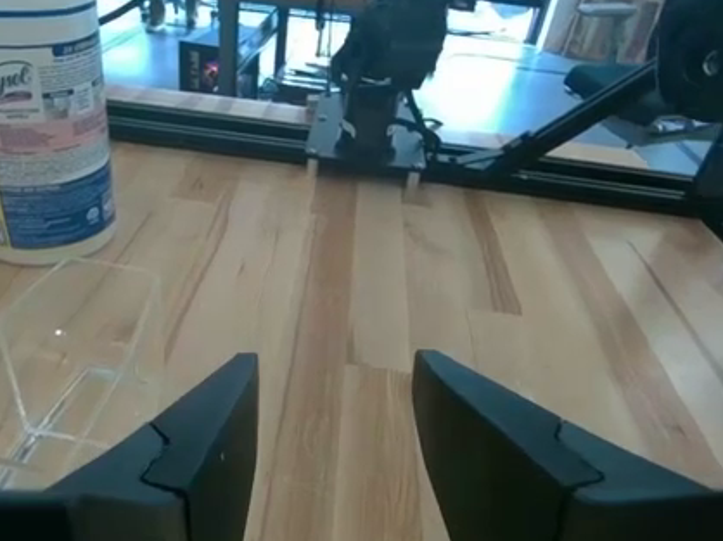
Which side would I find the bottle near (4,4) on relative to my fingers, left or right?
left

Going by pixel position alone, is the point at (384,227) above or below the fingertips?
above

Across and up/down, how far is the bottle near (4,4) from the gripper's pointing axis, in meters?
0.178 left; 0.091 up

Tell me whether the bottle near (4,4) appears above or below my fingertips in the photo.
above

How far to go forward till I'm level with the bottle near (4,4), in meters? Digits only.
0.260

